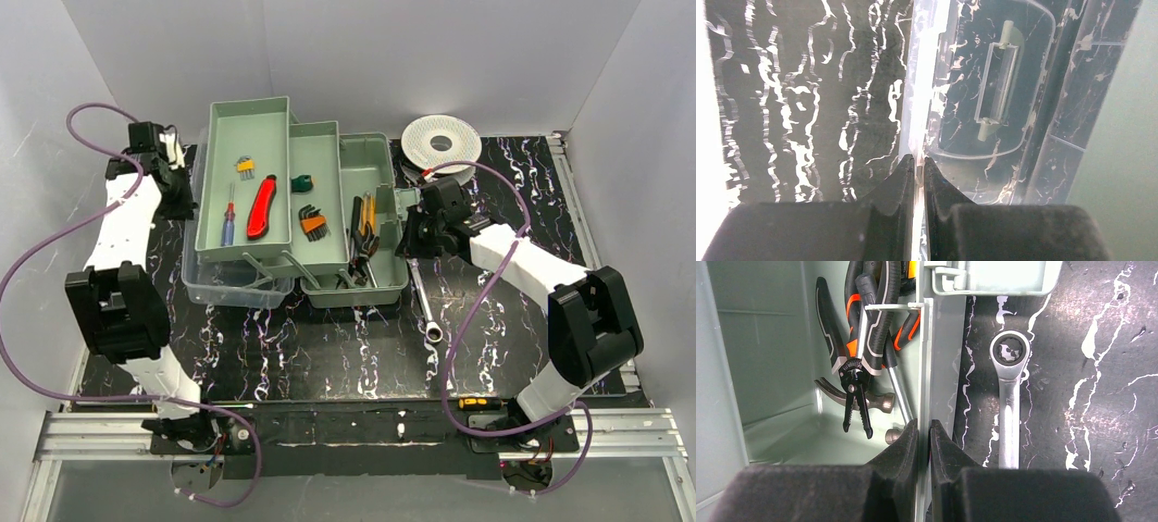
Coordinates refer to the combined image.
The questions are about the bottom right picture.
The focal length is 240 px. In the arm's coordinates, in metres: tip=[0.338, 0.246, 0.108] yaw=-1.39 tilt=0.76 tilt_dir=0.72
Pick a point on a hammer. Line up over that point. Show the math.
Hammer: at (884, 403)
Where the gripper would land: (959, 391)
Error right in the image ≈ -0.064 m
Error up in the image ≈ -0.011 m
Image right, in the arm's axes = (cos(yaw), sin(yaw)) = (cos(-1.39), sin(-1.39)) = (0.180, -0.984)
Image up, in the arm's axes = (-sin(yaw), cos(yaw)) = (0.984, 0.180)
Move = error right × image right + error up × image up = -0.064 × (0.180, -0.984) + (-0.011) × (0.984, 0.180) = (-0.022, 0.061) m
Target = tip + move = (0.338, 0.246) + (-0.022, 0.061) = (0.316, 0.307) m
Distance to move = √((-0.022)² + 0.061²) = 0.065 m
Lined up already (within 0.02 m)? 0.065 ≥ 0.02, so no
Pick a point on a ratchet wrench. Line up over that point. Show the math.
Ratchet wrench: at (1008, 397)
Where the gripper would land: (959, 391)
Error right in the image ≈ 0.047 m
Error up in the image ≈ 0.000 m
Image right, in the arm's axes = (cos(yaw), sin(yaw)) = (cos(-1.39), sin(-1.39)) = (0.180, -0.984)
Image up, in the arm's axes = (-sin(yaw), cos(yaw)) = (0.984, 0.180)
Move = error right × image right + error up × image up = 0.047 × (0.180, -0.984) + 0.000 × (0.984, 0.180) = (0.008, -0.046) m
Target = tip + move = (0.338, 0.246) + (0.008, -0.046) = (0.346, 0.200) m
Distance to move = √(0.008² + (-0.046)²) = 0.047 m
Lined up already (within 0.02 m)? 0.047 ≥ 0.02, so no
